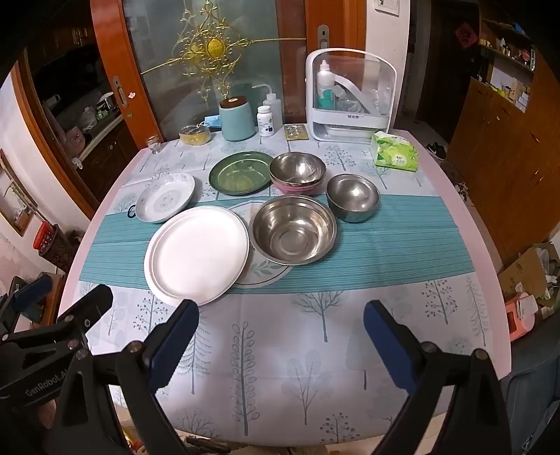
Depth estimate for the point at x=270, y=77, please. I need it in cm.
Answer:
Roughly 58.3 cm from the viewpoint.
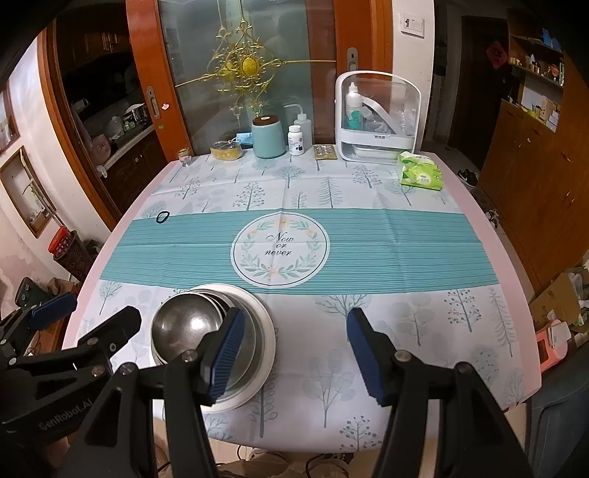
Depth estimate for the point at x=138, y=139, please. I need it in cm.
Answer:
Roughly 129.8 cm from the viewpoint.
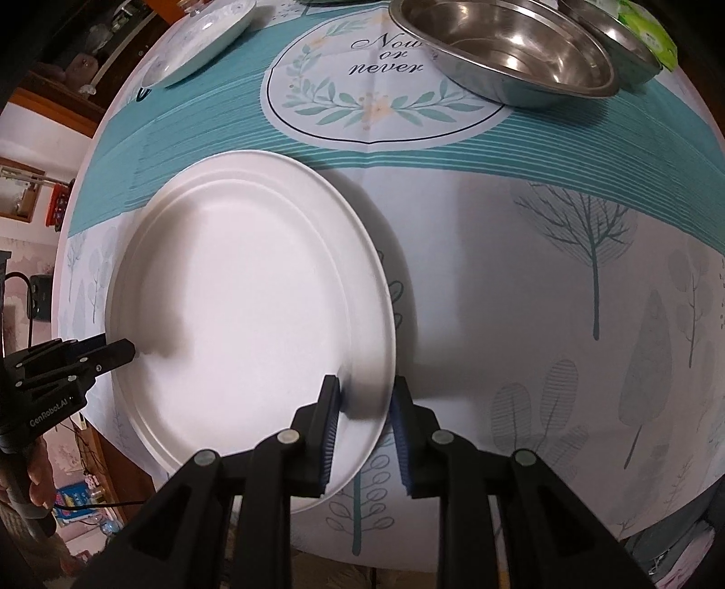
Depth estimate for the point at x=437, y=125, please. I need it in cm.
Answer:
Roughly 13.0 cm from the viewpoint.
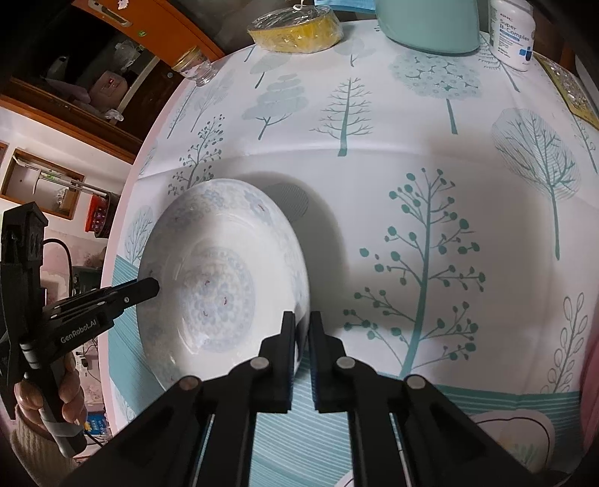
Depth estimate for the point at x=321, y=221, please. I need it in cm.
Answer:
Roughly 14.5 cm from the viewpoint.
